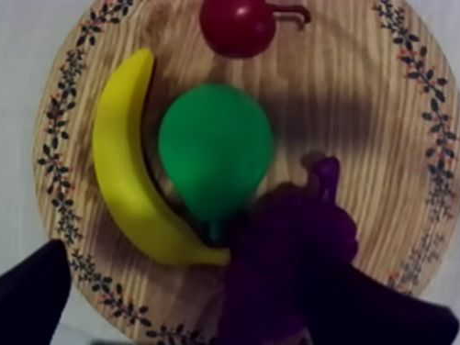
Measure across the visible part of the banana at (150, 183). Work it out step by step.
Actual span: about 12.8 cm
Edge pixels: (110, 78), (181, 263)
Span in the image = sqrt((181 - 110)^2 + (263 - 78)^2) = 198 px
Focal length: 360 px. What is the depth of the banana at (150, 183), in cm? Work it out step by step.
Depth = focal length * actual span / span in the image = 360 * 12.8 / 198 = 23.3 cm
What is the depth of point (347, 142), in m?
0.215
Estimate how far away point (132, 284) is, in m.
0.248
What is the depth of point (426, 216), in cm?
19.3
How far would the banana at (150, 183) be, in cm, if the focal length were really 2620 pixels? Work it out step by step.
Depth = focal length * actual span / span in the image = 2620 * 12.8 / 198 = 169.4 cm
